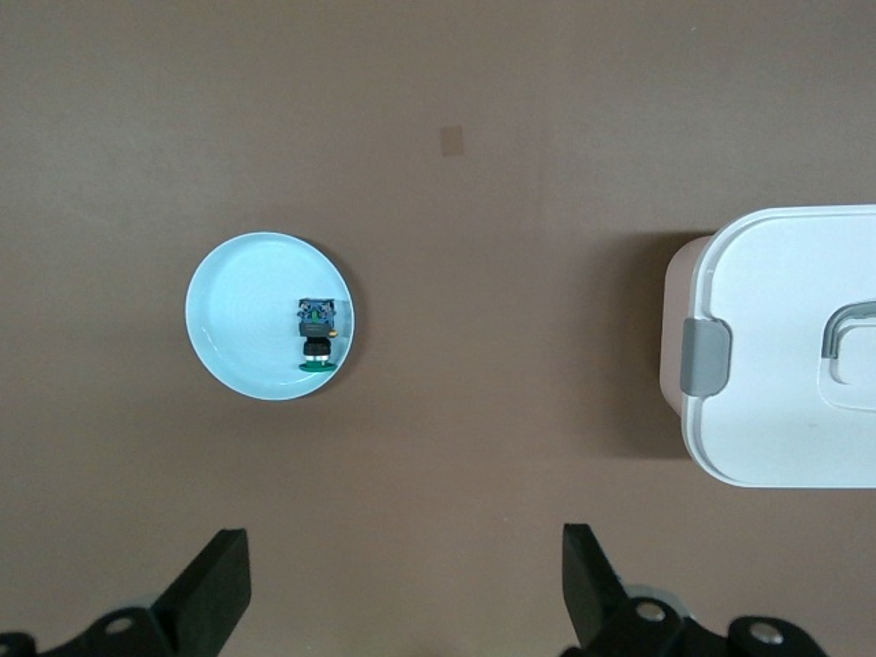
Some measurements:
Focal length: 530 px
Which side of the image would the box at (780,356) move toward on its way to the blue plate at (240,322), the left or the right?
=> left
Would the gripper, opening to 100 millimeters, be too small for the blue plate at (240,322)? (yes/no)
=> yes
